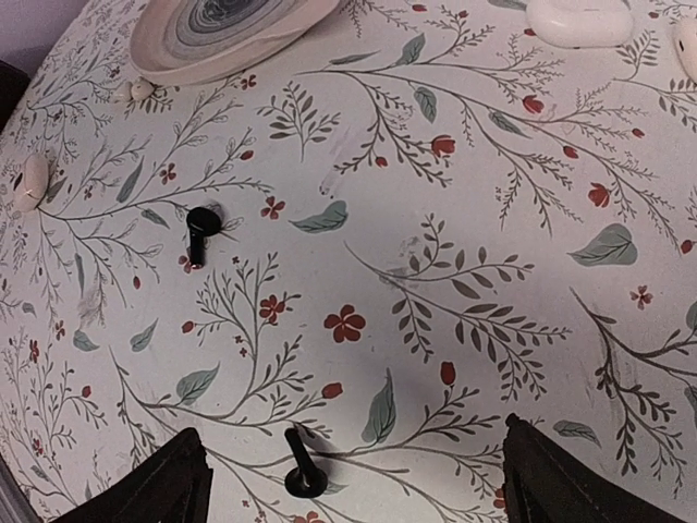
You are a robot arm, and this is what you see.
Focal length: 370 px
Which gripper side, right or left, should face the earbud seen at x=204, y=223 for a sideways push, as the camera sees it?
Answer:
left
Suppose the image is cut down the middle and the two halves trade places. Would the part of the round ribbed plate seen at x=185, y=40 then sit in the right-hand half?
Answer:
yes
